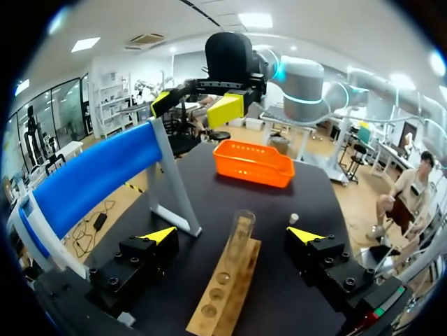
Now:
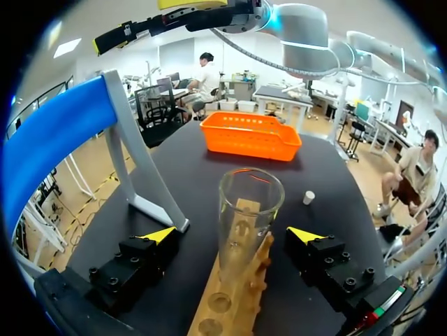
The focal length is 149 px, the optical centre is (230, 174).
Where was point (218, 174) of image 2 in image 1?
[224, 194]
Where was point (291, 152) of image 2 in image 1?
[285, 180]
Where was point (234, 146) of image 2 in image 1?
[239, 172]
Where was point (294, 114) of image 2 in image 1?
[299, 135]
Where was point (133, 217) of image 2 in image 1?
[155, 223]
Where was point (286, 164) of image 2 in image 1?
[281, 190]
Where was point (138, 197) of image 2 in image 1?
[161, 207]
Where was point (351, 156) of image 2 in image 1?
[351, 178]
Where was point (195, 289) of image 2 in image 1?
[203, 277]
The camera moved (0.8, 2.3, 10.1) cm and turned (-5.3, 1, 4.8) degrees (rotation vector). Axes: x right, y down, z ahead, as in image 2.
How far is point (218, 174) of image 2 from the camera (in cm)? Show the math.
In image 1: (224, 194)
Lens distortion: small
With the camera's turn undone = (224, 194) rotated by (5.3, -1, -4.8) degrees = (223, 181)
Shift in y = 181 - 174 = 7 px, too small to triangulate
Estimated depth ≈ 36.7 cm
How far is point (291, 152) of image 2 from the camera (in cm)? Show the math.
In image 1: (285, 180)
Lens distortion: too large to triangulate
Estimated depth ≈ 39.1 cm
